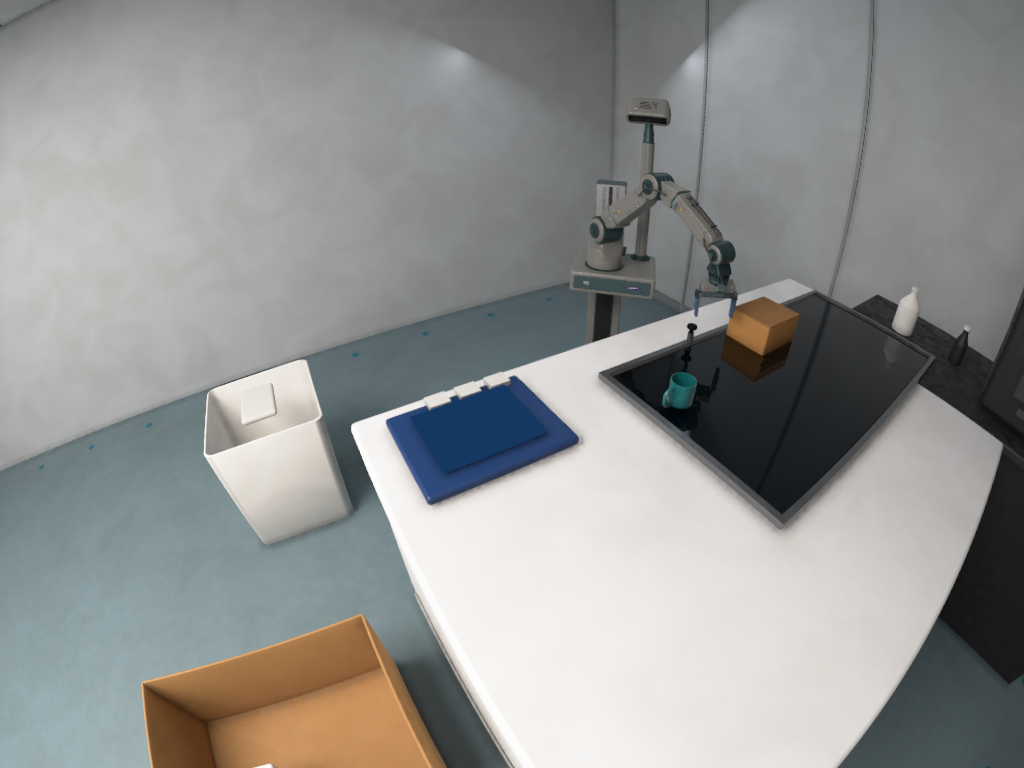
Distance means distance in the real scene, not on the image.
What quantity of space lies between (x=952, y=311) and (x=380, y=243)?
3628mm

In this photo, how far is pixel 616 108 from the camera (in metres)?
3.401

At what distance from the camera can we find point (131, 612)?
1.468 metres

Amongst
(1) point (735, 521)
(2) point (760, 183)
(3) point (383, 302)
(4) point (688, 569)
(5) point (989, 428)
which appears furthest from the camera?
(3) point (383, 302)

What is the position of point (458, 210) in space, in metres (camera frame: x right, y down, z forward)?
(-0.397, -1.288, 3.279)

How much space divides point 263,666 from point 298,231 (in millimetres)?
2596

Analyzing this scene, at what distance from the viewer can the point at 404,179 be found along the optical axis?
2954 millimetres

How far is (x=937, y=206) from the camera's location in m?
1.556

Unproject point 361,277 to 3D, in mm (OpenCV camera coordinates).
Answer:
(-1083, -767, 3172)

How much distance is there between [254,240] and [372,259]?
33.95 inches

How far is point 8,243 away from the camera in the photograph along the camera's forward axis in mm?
1613

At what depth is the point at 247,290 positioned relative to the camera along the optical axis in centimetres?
277.4

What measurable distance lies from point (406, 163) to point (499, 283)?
128.5 centimetres

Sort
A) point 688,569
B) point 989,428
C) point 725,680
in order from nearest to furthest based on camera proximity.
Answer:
point 725,680
point 688,569
point 989,428

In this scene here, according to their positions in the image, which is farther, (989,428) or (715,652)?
(989,428)

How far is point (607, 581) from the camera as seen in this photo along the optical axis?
81.6cm

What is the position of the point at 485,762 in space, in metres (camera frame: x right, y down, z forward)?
(-0.086, 1.227, 1.158)

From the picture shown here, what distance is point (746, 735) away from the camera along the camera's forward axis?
0.534 metres

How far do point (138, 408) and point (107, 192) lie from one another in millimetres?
1581

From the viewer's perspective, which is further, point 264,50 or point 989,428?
point 264,50

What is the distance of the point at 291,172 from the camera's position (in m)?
2.542

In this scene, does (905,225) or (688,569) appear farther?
(905,225)

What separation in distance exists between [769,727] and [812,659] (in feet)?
0.532
